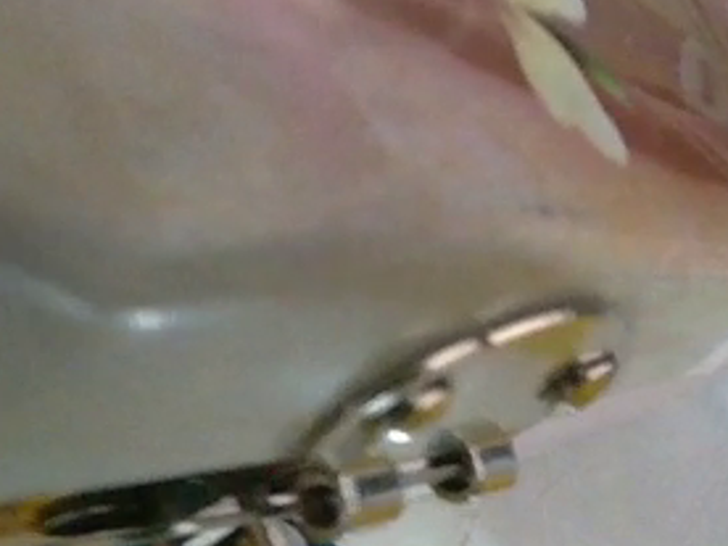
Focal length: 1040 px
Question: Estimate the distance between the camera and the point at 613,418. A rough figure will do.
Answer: 22 cm

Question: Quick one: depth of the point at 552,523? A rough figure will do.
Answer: 19 cm

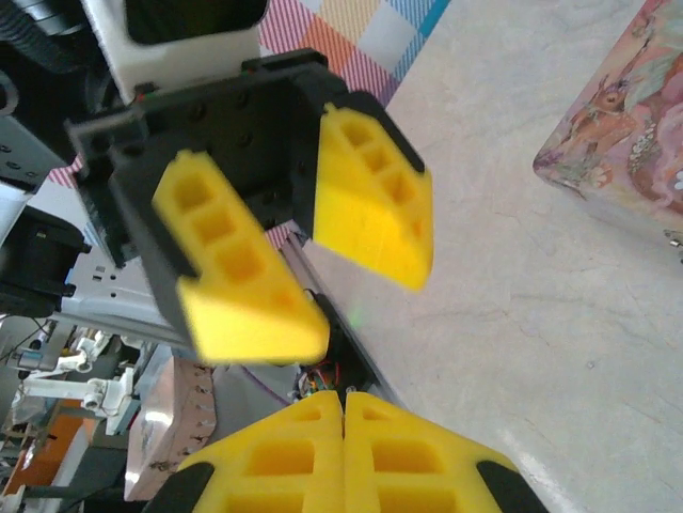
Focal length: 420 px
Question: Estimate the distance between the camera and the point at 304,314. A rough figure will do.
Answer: 10 cm

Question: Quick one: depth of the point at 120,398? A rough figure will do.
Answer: 124 cm

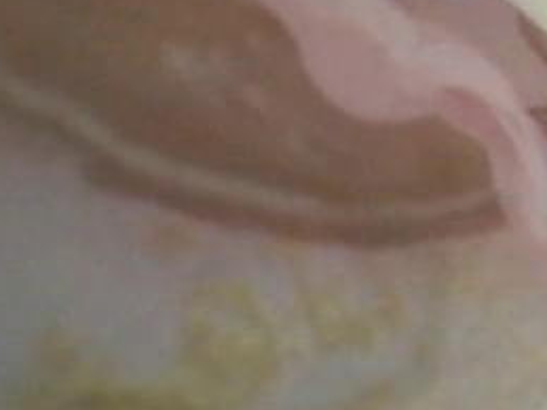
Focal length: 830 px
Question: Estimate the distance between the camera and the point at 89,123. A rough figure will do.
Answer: 5 cm

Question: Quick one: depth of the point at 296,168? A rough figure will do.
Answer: 6 cm

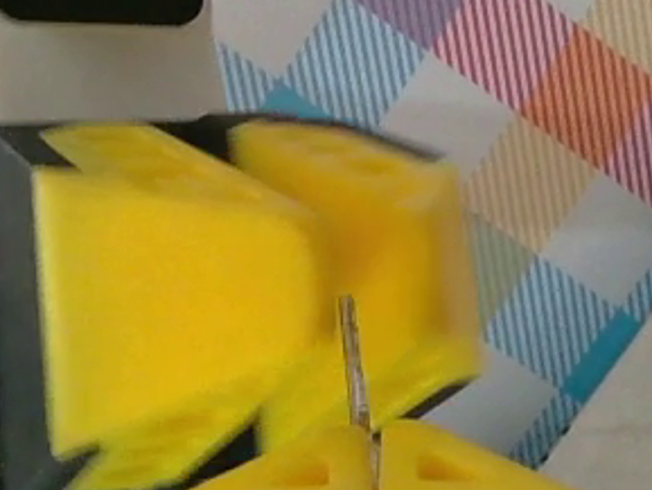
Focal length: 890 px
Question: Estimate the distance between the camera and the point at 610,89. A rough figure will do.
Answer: 71 cm

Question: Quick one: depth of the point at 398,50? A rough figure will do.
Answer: 70 cm

